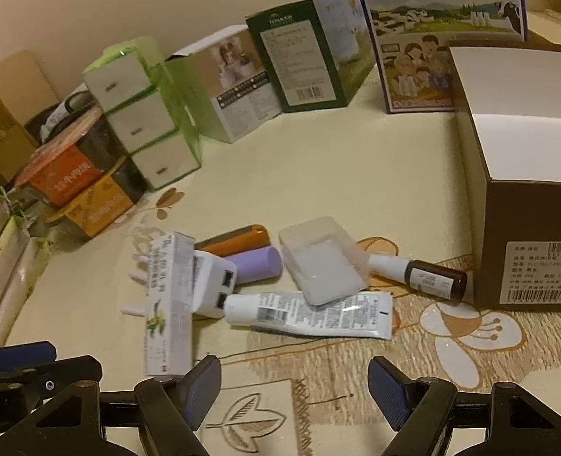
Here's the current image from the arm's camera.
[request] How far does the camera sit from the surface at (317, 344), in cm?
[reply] About 26.7 cm
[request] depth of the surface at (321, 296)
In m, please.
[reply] About 0.281 m
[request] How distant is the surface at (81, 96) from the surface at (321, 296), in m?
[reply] About 1.045 m
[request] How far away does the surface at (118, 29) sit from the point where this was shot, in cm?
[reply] About 109.3 cm
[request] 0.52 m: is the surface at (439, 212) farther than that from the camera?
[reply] No
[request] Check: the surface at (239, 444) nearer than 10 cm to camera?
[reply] No
